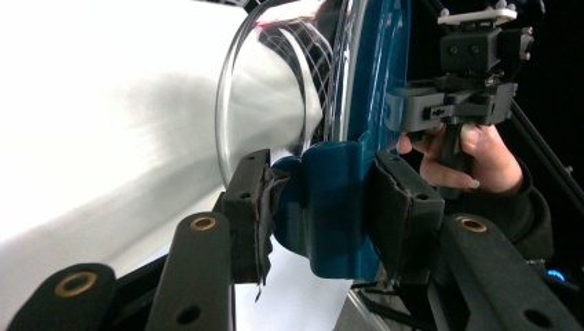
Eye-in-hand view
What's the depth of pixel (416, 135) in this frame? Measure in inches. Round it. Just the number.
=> 11
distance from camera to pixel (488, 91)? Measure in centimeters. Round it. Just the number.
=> 22
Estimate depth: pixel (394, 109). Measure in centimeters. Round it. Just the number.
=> 19
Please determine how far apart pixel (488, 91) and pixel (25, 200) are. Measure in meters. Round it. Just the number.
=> 0.39
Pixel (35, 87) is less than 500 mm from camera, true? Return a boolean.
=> True
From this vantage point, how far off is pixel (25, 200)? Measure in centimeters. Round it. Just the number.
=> 26
